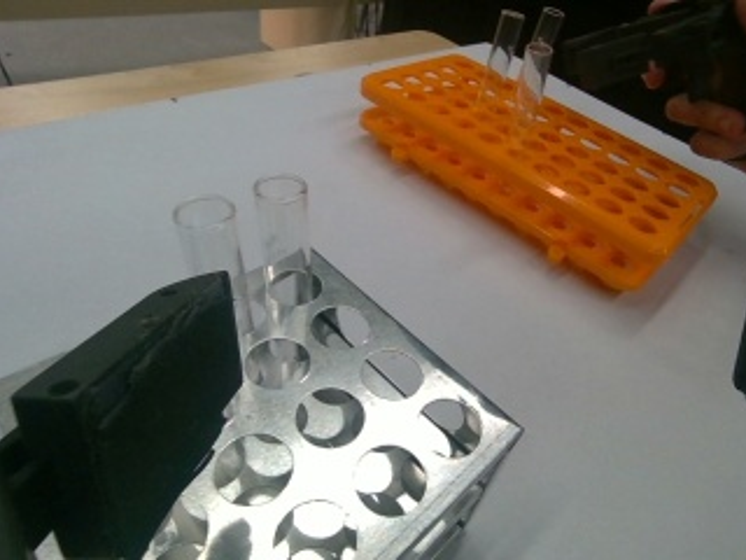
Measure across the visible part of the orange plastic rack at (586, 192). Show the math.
Physical size ≈ 24.0 cm
Edges: (361, 85), (680, 244)
Size in the image = √((680 − 361)² + (244 − 85)²) = 356 px
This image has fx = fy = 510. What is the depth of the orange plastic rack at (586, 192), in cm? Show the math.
Distance from the camera = focal length × physical size ÷ size in the image = 510 × 24.0 ÷ 356 = 34.4 cm
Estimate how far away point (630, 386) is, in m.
0.27
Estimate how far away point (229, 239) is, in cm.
13.4
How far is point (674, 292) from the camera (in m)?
0.33
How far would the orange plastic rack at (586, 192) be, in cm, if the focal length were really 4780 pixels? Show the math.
Distance from the camera = focal length × physical size ÷ size in the image = 4780 × 24.0 ÷ 356 = 322.2 cm
